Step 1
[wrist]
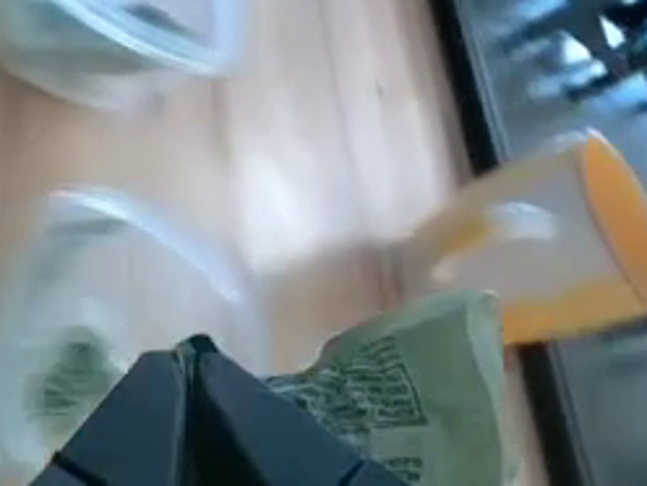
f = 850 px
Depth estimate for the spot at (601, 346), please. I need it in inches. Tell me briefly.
It's about 121 inches away.
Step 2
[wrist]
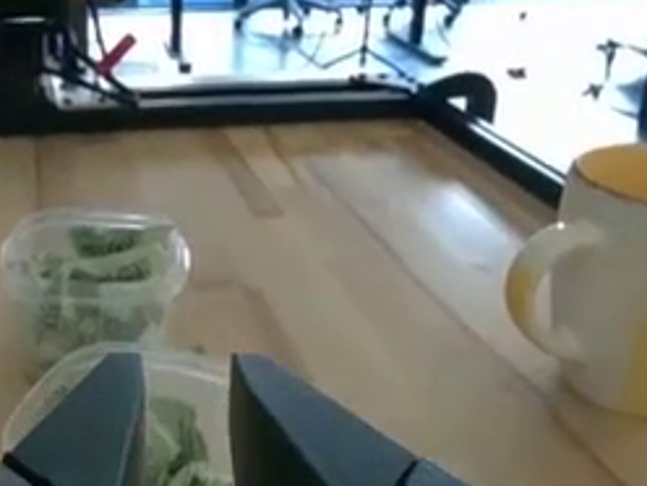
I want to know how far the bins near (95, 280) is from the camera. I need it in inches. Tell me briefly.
The camera is 15 inches from the bins near (95, 280).
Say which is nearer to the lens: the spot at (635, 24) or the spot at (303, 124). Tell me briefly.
The spot at (303, 124) is the nearer one.
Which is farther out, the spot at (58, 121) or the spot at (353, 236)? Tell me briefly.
The spot at (58, 121) is deeper.
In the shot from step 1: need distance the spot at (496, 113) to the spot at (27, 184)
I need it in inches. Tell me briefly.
Close to 15 inches.
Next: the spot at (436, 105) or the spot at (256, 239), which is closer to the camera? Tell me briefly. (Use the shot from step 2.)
Closer: the spot at (256, 239)
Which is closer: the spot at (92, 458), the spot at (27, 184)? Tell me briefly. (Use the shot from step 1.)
The spot at (92, 458) is closer to the camera.
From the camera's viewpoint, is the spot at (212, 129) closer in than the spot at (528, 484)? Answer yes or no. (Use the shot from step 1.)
Yes.
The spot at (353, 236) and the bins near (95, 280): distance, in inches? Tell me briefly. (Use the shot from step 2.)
It's about 9 inches.
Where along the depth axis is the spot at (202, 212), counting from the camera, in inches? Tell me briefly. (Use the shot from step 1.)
About 14 inches from the camera.
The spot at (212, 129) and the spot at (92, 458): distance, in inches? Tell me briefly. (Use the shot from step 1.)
Around 12 inches, point to point.
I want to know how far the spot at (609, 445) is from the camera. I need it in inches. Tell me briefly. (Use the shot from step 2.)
Approximately 15 inches.
